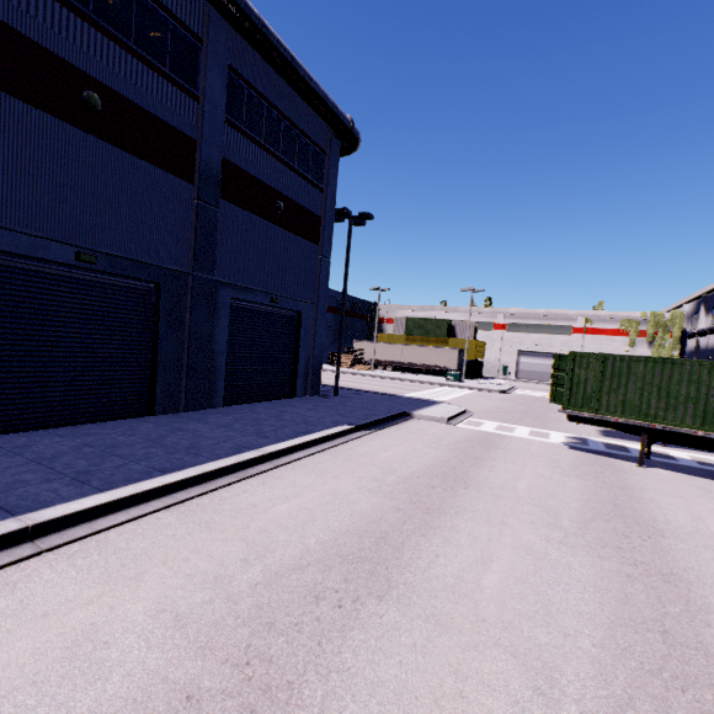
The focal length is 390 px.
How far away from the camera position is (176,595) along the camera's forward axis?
14.9 feet

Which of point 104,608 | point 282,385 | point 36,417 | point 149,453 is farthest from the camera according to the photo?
point 282,385

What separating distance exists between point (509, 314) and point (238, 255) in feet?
181

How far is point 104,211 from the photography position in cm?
1107

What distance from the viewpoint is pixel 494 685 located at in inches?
147

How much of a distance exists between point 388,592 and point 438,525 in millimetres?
2439

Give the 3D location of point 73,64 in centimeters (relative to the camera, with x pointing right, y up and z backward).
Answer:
(-727, 746, -1016)

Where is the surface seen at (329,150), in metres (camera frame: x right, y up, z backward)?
(-1.45, 10.57, -20.63)

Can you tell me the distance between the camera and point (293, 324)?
787 inches

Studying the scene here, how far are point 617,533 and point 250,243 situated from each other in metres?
15.2

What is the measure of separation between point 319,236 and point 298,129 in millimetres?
4841

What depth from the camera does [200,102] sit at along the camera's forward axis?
13.6m

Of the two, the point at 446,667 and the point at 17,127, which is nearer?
the point at 446,667

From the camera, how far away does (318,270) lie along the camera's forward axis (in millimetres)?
20816

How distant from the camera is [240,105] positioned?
15.4 meters

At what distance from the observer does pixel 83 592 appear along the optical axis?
174 inches

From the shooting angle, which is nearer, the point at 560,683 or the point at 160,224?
the point at 560,683

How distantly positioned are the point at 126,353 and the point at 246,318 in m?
5.54

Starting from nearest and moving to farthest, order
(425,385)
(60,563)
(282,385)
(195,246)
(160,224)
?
(60,563) → (160,224) → (195,246) → (282,385) → (425,385)

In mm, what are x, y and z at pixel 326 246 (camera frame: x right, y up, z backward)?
(-1629, 5813, -21093)

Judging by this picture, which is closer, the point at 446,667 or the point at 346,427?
the point at 446,667

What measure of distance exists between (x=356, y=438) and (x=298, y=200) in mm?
11993

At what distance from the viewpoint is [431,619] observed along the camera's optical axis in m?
4.58
